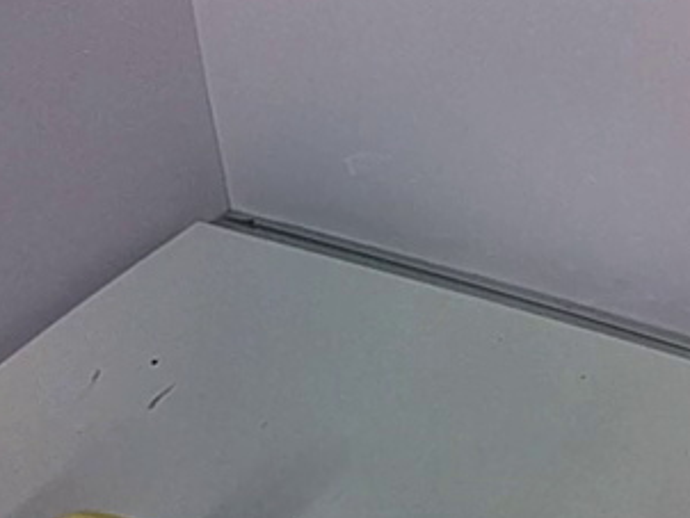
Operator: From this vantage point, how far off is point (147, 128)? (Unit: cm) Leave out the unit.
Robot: 65.8
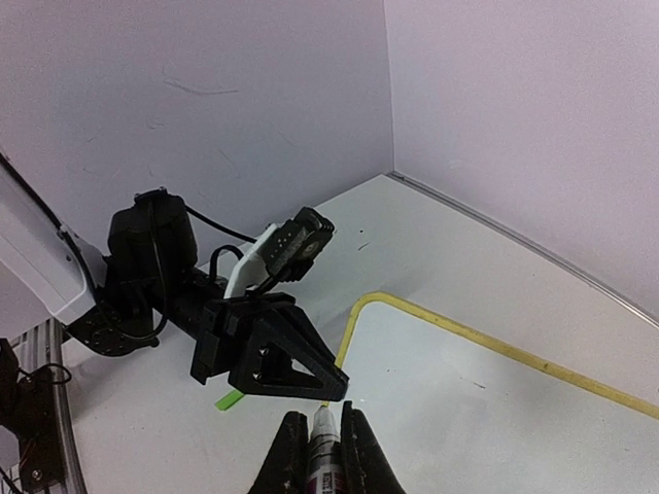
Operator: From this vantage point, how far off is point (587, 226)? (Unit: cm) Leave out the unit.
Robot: 43.7
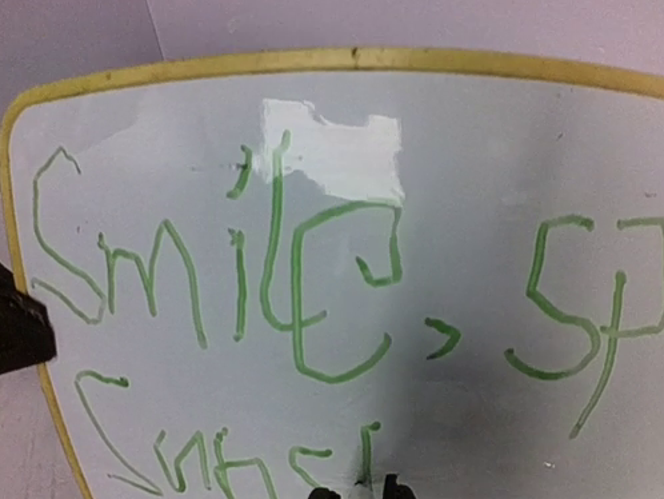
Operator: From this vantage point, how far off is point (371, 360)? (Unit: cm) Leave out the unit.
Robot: 12.0
